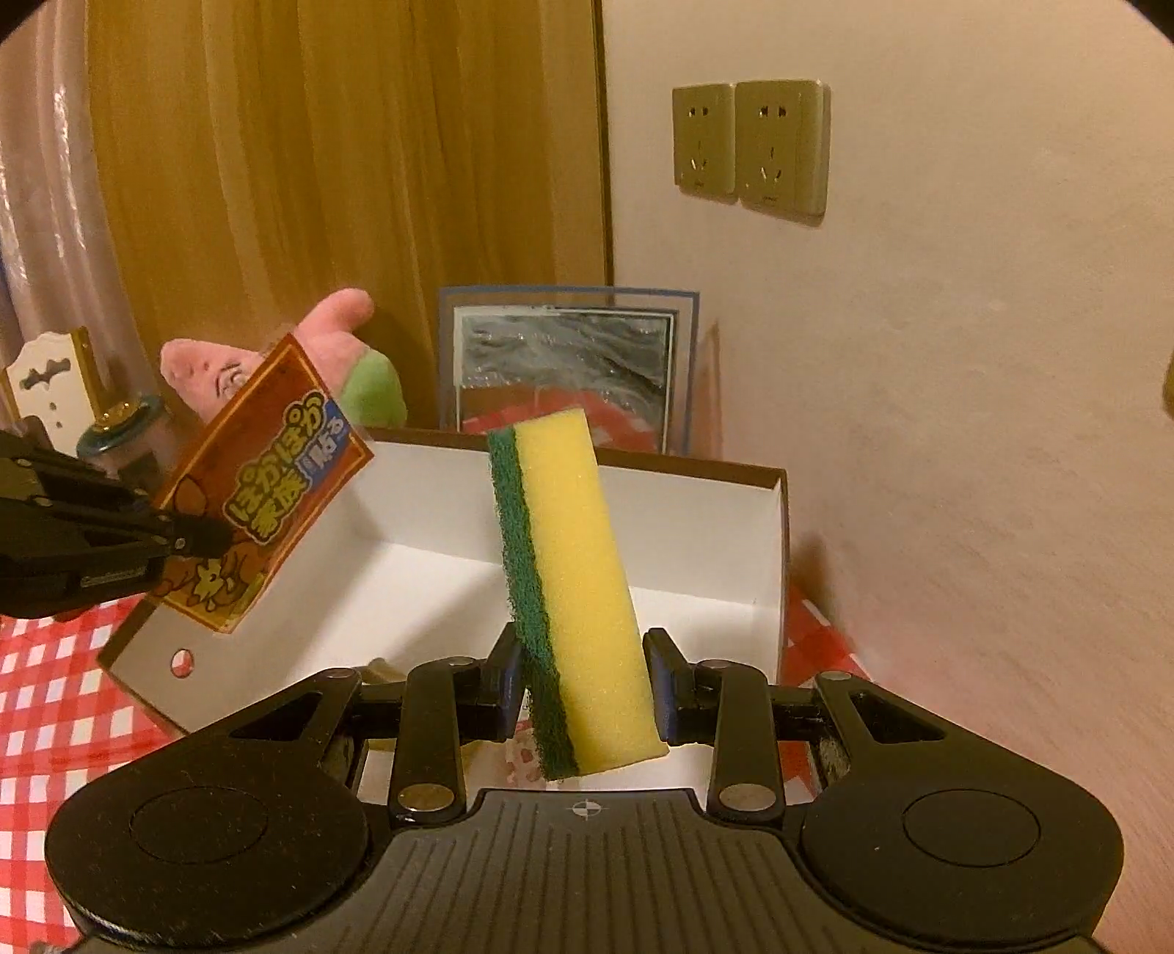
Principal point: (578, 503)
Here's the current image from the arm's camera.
Report x, y, z in mm for the sponge, relative to the camera, with axes x right, y down, z forward.
(-2, 29, 128)
